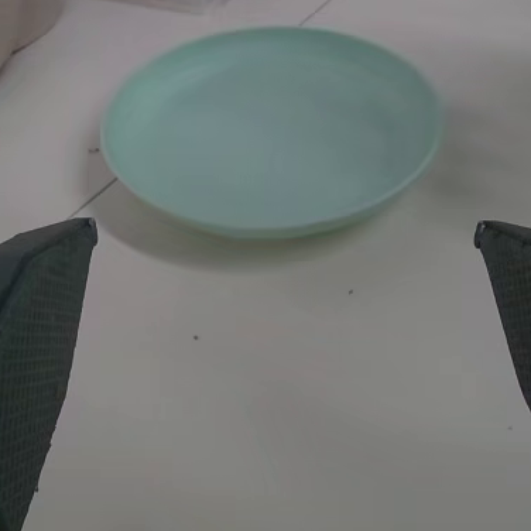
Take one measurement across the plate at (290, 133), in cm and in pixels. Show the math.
Actual size ≈ 17.9 cm
Opposite edges: (102, 133), (441, 133)
Size in pixels = 441 - 102 = 339 px
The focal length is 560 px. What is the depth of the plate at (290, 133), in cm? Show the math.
Distance = focal length * actual size / size in pixels = 560 * 17.9 / 339 = 29.6 cm
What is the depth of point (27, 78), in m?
0.395
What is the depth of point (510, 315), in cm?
9.3
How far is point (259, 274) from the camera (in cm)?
25.0
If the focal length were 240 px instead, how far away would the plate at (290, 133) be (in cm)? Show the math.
Distance = focal length * actual size / size in pixels = 240 * 17.9 / 339 = 12.7 cm
